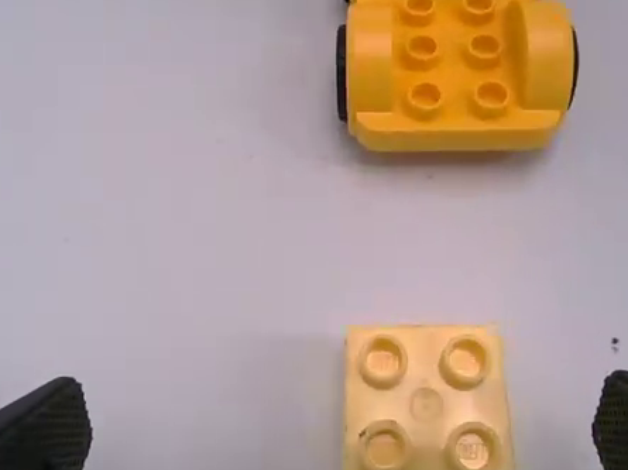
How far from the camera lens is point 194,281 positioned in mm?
144

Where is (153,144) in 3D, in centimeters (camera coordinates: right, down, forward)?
(-4.7, -2.7, 16.4)

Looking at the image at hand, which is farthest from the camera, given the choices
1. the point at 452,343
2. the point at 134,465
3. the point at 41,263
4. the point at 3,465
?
the point at 41,263

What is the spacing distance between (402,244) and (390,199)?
0.045 ft

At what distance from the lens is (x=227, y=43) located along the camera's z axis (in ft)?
0.586

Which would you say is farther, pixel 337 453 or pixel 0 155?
pixel 0 155

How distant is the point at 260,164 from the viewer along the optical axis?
157mm

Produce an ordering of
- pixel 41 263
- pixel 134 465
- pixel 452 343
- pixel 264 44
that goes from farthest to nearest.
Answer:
pixel 264 44, pixel 41 263, pixel 134 465, pixel 452 343

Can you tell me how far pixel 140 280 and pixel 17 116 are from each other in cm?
7.3

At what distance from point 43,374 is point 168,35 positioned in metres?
0.111

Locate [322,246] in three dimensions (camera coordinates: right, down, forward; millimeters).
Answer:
(2, 3, 144)

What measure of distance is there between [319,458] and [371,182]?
2.78 inches

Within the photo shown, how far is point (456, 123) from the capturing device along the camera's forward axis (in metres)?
0.133

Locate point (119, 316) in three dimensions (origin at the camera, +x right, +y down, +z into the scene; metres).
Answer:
(-0.049, 0.020, 0.142)

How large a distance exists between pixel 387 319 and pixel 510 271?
33 mm

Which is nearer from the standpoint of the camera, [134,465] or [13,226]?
[134,465]

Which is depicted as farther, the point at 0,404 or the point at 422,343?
the point at 0,404

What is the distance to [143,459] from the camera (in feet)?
0.417

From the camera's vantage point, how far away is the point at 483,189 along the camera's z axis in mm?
147

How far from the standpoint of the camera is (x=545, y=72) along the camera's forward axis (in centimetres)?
12.8

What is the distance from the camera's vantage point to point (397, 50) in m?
0.143

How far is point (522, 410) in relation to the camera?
0.123m

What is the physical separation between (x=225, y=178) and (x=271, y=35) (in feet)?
0.180
